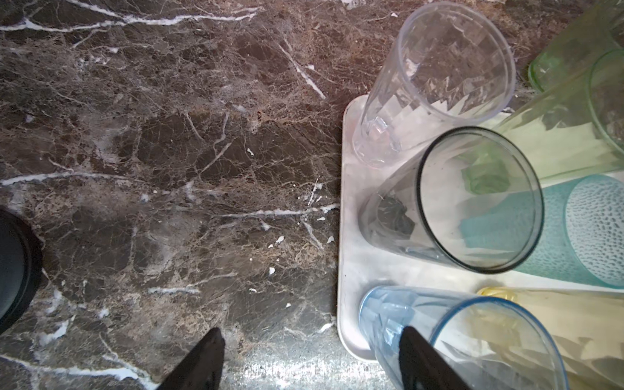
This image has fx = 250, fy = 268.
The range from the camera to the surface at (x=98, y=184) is 10.0 in.
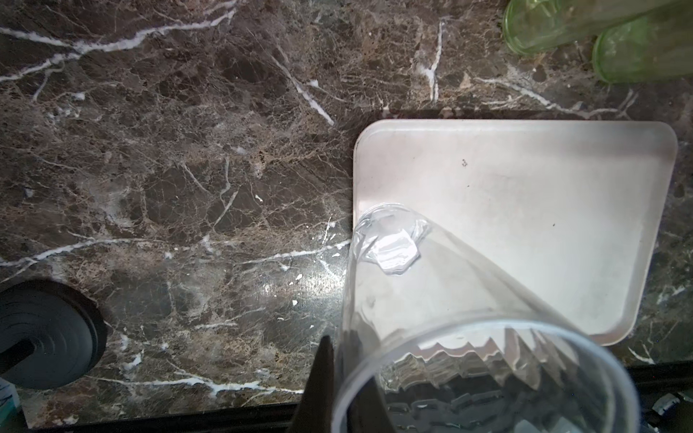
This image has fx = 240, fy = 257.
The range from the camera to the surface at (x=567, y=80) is 10.6 in.
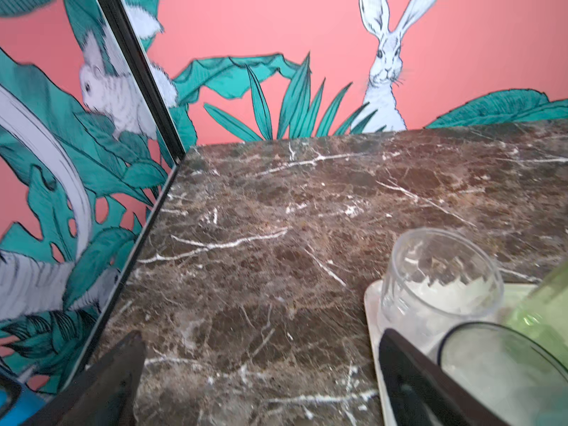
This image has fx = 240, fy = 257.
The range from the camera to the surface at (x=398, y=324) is 11.0 in.
